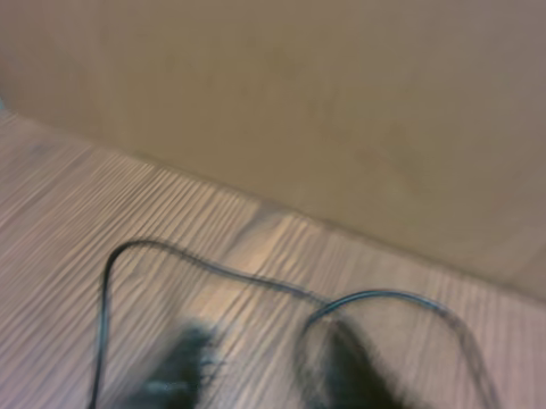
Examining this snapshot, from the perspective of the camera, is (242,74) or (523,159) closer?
(523,159)

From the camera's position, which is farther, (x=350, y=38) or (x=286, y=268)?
(x=286, y=268)

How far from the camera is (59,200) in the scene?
357 mm

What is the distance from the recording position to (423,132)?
22.6 centimetres

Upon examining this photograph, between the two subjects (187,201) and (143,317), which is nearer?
(143,317)

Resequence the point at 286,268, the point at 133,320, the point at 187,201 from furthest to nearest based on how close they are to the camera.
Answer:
the point at 187,201
the point at 286,268
the point at 133,320

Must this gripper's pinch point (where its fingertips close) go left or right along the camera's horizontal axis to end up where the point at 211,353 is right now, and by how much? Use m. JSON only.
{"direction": "left", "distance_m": 0.043}

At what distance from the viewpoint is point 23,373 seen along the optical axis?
256 mm

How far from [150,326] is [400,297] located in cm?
19.4

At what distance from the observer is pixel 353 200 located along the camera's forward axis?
0.299 metres

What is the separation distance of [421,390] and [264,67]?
0.787 ft

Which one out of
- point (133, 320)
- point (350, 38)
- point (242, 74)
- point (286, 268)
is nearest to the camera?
point (350, 38)

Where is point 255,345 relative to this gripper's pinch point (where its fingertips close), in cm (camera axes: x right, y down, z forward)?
(-1.2, 6.8, 17.3)

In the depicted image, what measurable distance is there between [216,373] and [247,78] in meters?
0.206

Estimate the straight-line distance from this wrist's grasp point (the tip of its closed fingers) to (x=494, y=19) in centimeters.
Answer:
17.3

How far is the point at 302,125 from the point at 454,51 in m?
0.109

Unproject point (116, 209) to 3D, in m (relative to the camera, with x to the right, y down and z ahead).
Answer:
(-0.149, 0.005, 0.349)

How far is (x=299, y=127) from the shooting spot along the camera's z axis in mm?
268

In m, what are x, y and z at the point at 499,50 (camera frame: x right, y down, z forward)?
(0.108, -0.074, 0.175)

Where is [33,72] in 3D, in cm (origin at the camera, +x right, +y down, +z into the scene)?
(-24.5, -13.6, 37.1)

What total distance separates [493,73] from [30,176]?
41.2 cm

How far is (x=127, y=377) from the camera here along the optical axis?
254 millimetres

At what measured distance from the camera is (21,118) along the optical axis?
44.1 cm

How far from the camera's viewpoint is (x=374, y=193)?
0.927 ft

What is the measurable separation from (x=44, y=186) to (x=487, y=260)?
1.335ft

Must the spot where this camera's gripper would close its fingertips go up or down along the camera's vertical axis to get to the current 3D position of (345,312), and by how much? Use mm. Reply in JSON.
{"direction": "down", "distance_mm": 49}

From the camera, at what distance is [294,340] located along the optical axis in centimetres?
27.0
